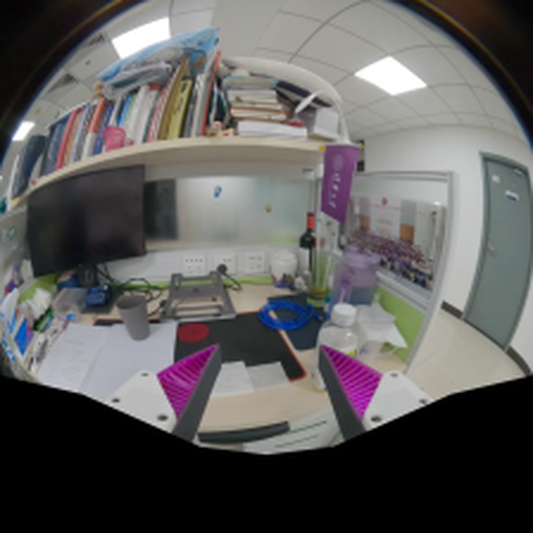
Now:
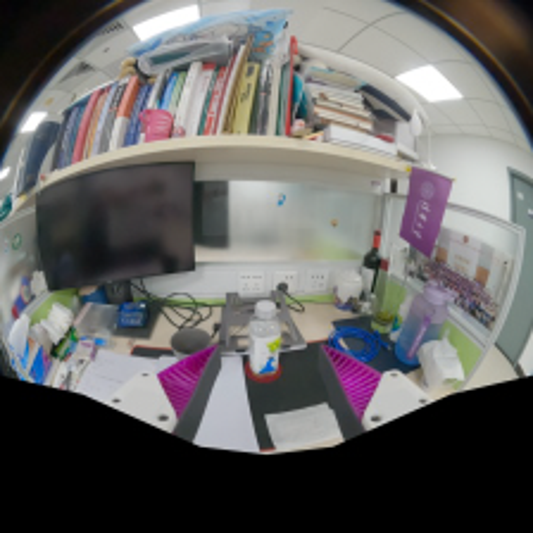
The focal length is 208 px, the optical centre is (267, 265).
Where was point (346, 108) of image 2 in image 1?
[259, 105]
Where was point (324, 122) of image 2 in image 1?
[238, 120]
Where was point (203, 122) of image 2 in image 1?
[147, 133]
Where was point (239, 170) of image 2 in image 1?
[181, 169]
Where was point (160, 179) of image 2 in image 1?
[118, 180]
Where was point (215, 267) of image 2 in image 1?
[164, 253]
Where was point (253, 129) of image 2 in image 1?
[183, 134]
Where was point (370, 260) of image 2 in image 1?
[304, 240]
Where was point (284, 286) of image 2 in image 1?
[223, 268]
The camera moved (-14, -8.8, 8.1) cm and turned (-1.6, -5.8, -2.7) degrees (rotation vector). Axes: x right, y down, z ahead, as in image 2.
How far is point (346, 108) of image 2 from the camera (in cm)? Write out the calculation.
Match in image 1: (259, 105)
Lens distortion: too large to triangulate
Depth ~ 34.6 cm
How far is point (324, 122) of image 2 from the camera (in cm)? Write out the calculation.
Match in image 1: (238, 120)
Lens distortion: too large to triangulate
Depth ~ 36.7 cm
